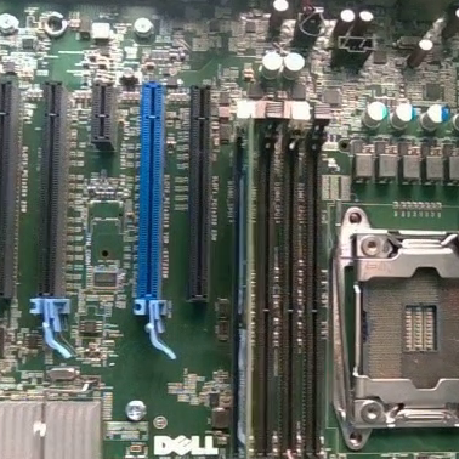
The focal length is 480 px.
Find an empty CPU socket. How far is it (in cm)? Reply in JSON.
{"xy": [420, 322], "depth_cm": 20.7}
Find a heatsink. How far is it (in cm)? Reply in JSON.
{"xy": [41, 454], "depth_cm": 19.2}
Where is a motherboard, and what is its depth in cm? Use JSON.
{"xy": [119, 395], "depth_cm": 20.2}
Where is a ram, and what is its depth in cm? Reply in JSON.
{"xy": [243, 298], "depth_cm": 19.0}
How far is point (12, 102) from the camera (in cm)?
19.8
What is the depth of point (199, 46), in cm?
21.1
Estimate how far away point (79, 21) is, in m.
0.209
